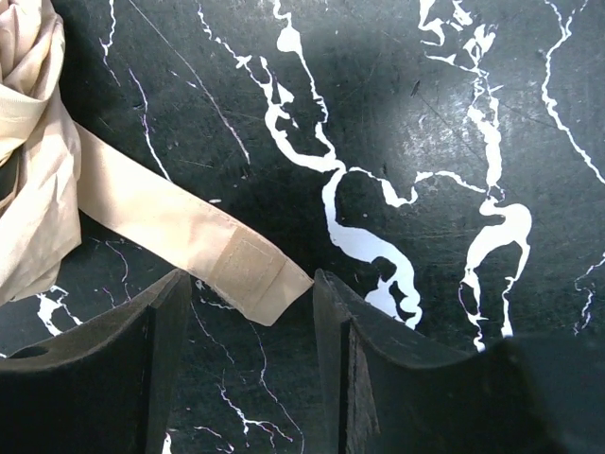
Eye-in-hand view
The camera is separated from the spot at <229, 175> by 13.9 cm.
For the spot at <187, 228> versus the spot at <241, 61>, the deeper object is the spot at <187, 228>.
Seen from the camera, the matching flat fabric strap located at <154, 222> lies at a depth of 14.6 cm.
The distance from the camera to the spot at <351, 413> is 8.2 cm.
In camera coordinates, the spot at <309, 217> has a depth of 14.3 cm.
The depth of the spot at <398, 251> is 14.5 cm.
